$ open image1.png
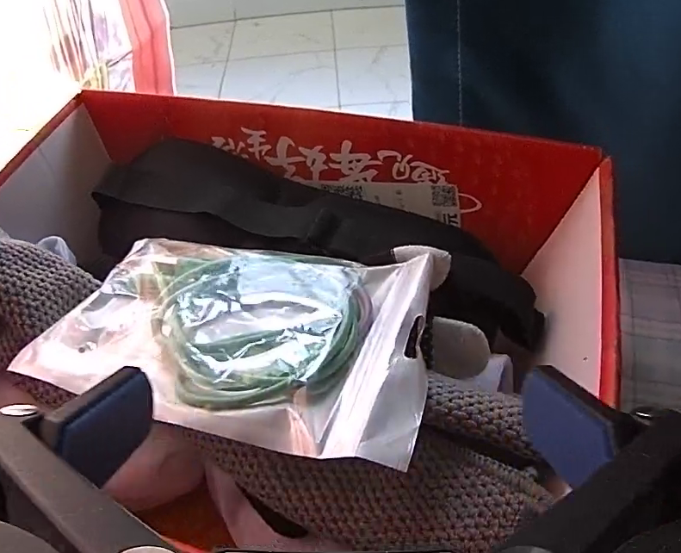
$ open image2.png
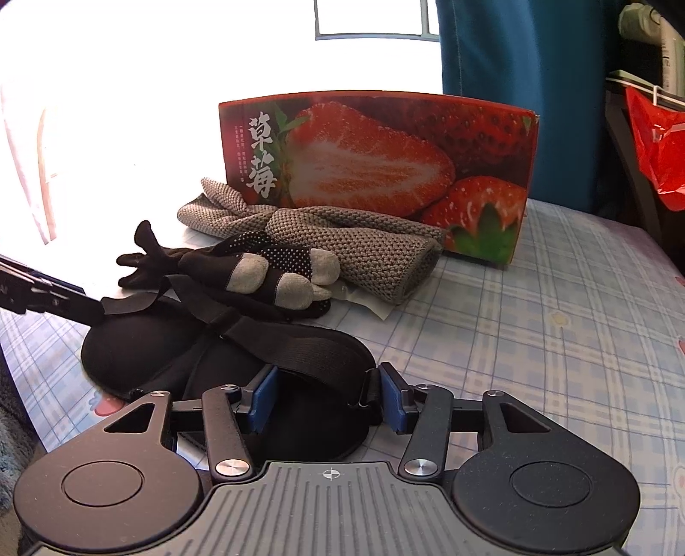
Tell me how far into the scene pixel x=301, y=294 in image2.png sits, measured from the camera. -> 207 mm
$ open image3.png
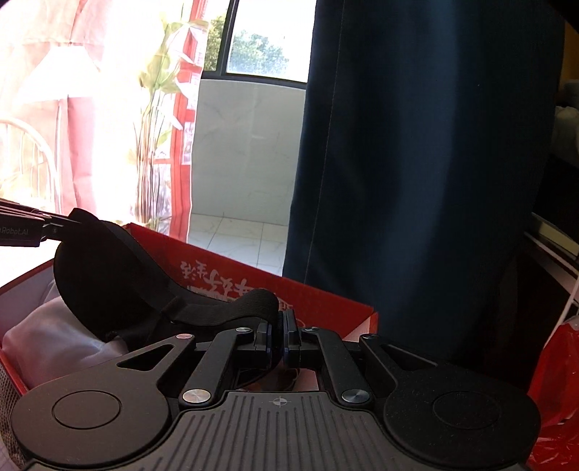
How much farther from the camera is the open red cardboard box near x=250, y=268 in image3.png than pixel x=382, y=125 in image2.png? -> 41 mm
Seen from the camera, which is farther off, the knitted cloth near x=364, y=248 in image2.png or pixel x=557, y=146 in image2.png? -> pixel x=557, y=146 in image2.png
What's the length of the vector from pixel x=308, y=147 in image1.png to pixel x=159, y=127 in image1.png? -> 93 mm
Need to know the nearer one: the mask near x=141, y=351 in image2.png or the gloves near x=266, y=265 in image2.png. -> the mask
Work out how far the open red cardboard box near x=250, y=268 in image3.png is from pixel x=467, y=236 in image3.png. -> 227 mm
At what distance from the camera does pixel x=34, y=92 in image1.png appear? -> 745 mm
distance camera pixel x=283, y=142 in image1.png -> 340 mm
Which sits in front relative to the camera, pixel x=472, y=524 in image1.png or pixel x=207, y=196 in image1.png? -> pixel x=472, y=524 in image1.png
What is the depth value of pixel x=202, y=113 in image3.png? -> 1663 mm
